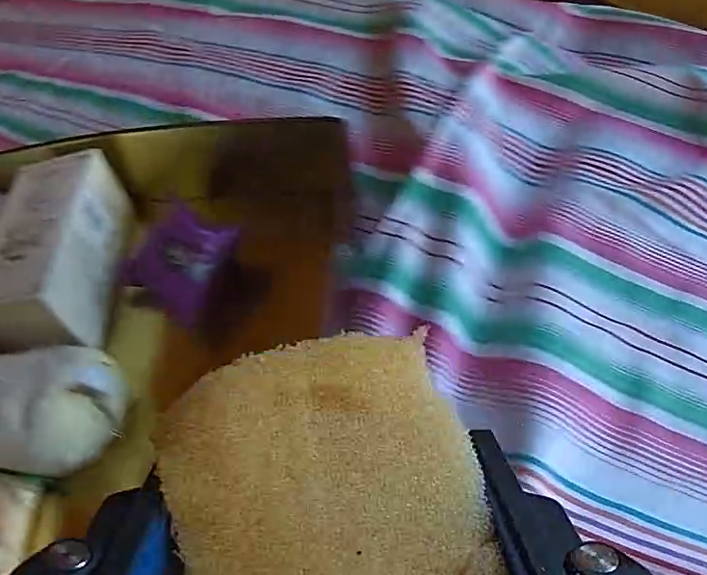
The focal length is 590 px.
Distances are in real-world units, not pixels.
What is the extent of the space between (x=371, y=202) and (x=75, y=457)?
183 millimetres

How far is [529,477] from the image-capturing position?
20.1cm

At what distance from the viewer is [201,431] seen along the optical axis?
100 millimetres

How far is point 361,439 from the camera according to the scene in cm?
9.9

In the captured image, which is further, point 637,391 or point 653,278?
point 653,278

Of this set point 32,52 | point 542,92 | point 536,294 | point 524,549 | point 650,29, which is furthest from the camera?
point 32,52

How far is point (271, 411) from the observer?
0.10 meters

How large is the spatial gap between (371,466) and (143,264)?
7.78 inches

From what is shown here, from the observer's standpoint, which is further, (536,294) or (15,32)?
(15,32)

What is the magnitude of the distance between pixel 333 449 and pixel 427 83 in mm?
276

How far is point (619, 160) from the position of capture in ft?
0.96

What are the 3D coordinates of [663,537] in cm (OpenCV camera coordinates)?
(12.0, 9.6, 19.1)

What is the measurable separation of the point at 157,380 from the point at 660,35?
0.42 meters

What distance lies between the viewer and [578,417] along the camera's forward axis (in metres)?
0.22

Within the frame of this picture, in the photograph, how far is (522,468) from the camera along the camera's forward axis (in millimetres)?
204

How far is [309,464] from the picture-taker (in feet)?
0.32

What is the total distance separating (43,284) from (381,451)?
0.19 m

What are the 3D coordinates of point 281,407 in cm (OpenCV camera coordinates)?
(-1.3, 2.1, 10.2)

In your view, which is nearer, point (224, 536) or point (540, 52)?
point (224, 536)

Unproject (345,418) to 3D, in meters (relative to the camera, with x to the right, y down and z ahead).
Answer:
(-0.001, 0.023, 0.102)

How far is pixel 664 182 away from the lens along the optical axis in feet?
0.92

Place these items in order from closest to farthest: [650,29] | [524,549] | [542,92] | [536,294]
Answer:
[524,549] → [536,294] → [542,92] → [650,29]

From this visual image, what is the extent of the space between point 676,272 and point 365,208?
15.8 centimetres
